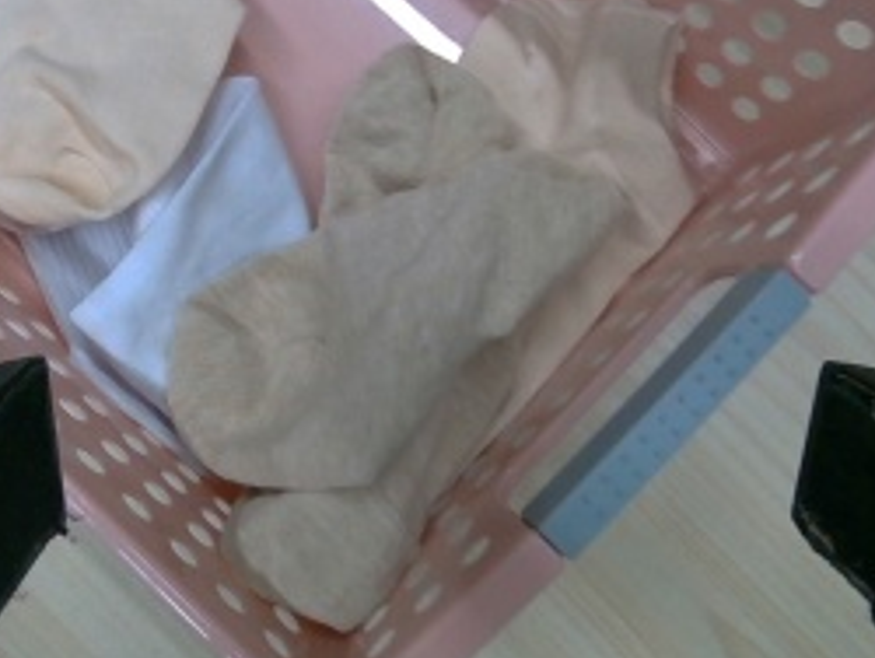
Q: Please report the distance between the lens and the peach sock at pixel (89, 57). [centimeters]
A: 22.7
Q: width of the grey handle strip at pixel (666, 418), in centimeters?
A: 1.4
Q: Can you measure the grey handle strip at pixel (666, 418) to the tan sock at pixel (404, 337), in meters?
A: 0.070
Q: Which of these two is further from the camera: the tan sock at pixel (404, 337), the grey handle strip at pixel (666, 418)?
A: tan sock
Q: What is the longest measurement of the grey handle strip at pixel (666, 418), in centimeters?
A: 7.8
